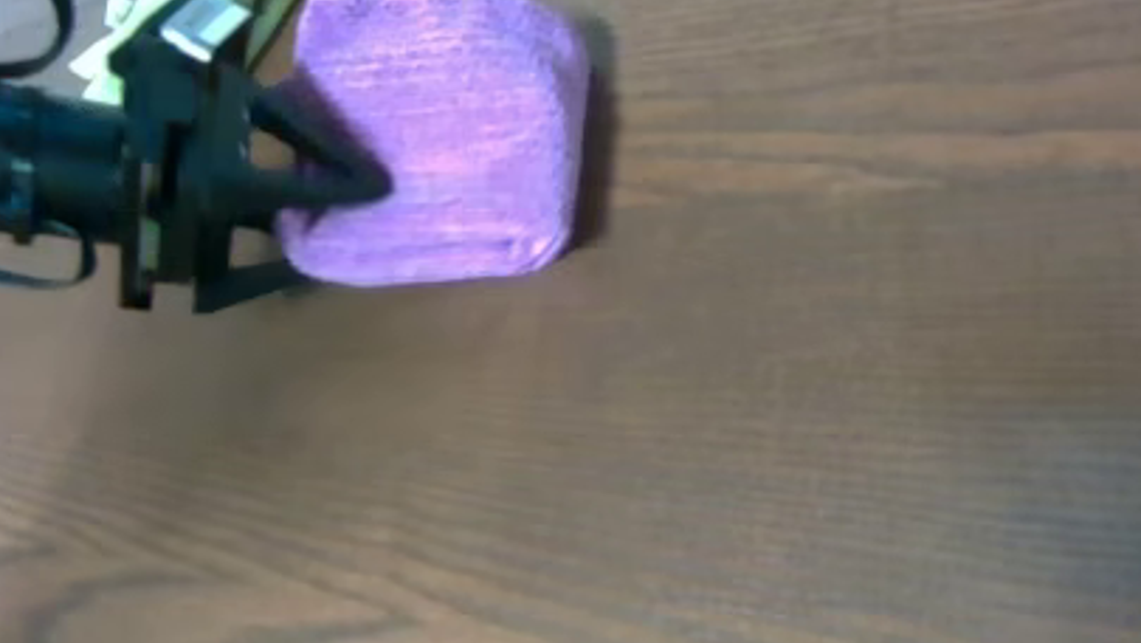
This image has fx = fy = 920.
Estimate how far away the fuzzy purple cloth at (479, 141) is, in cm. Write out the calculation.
Actual size ≈ 10.1 cm
Edges: (344, 129), (577, 150)
Size in the image = √((577 - 344)² + (150 - 129)²) = 234 px
Distance = focal length · actual size / size in the image = 920 · 10.1 / 234 = 39.7 cm
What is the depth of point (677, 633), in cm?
28.5
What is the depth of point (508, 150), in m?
0.37
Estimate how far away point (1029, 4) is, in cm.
33.7
